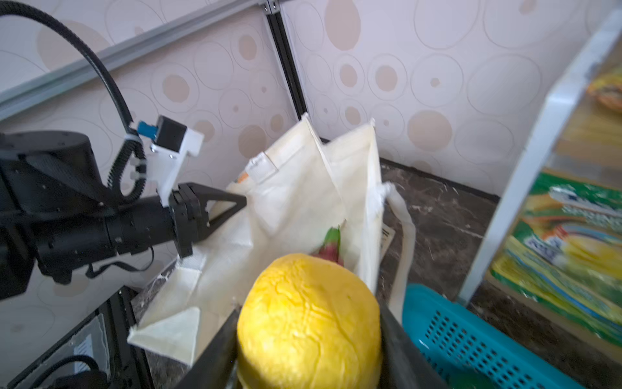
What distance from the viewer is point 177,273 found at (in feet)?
0.85

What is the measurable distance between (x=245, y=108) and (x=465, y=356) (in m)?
0.71

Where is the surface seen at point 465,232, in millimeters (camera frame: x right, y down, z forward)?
(317, 78, 446)

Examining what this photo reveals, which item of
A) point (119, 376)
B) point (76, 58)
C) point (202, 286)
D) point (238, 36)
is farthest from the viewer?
point (238, 36)

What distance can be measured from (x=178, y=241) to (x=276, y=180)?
5.94 inches

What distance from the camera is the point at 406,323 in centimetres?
34.5

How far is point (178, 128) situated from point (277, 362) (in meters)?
0.26

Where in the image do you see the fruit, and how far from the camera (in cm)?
(309, 323), 6.6 cm

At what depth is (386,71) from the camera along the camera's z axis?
50.9cm

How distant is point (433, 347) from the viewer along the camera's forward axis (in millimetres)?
338

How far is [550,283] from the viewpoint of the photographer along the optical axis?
8.27 inches

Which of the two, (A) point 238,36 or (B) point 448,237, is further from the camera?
(A) point 238,36

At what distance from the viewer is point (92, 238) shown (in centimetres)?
21.4

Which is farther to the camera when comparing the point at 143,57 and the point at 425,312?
the point at 143,57

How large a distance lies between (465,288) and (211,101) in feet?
2.17

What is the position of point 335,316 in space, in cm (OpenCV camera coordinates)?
(0.8, 3.6, 6.8)

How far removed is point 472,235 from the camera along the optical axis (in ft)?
1.44

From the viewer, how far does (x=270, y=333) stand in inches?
2.62
